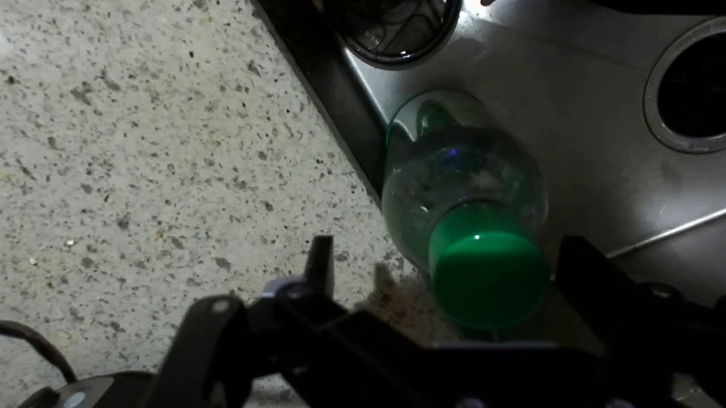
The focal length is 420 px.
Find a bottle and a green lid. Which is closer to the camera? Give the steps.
Bottle: pixel (465, 190), depth ≈ 17.8 cm
Green lid: pixel (488, 262), depth ≈ 14.5 cm
Compare the depths: 14.5 < 17.8
Closer to the camera: green lid
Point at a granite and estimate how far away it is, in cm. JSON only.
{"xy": [177, 174], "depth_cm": 25.2}
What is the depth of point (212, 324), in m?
0.100
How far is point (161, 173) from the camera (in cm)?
25.3
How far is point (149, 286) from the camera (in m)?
0.289
